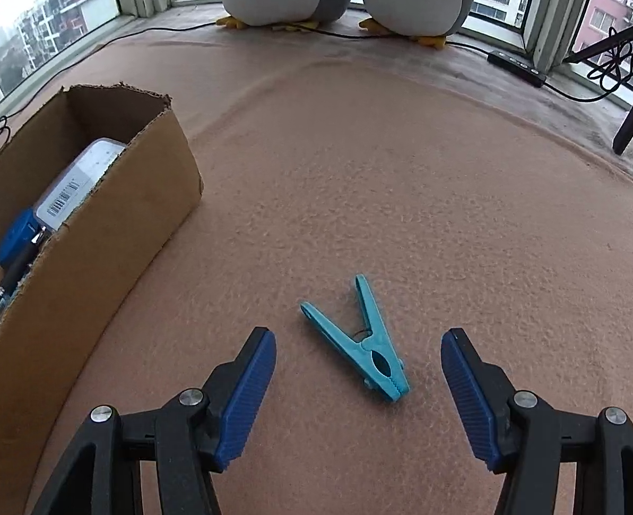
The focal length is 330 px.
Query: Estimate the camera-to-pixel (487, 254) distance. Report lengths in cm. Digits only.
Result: 15.3
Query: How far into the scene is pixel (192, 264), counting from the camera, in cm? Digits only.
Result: 16.2
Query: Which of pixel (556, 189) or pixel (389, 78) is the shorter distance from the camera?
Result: pixel (556, 189)
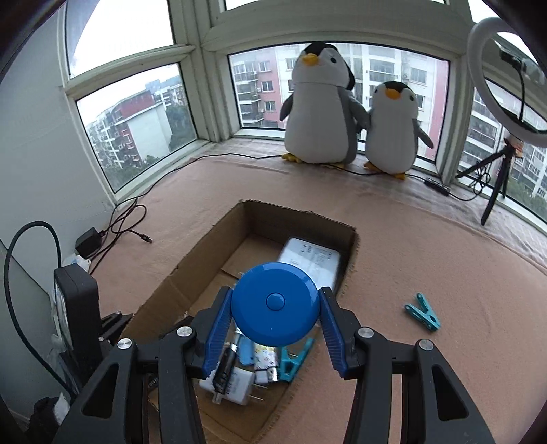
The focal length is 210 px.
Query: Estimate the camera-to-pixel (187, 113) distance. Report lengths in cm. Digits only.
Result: 58.7
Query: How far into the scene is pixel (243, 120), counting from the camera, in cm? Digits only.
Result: 66.5
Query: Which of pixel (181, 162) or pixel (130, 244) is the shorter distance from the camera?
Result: pixel (130, 244)
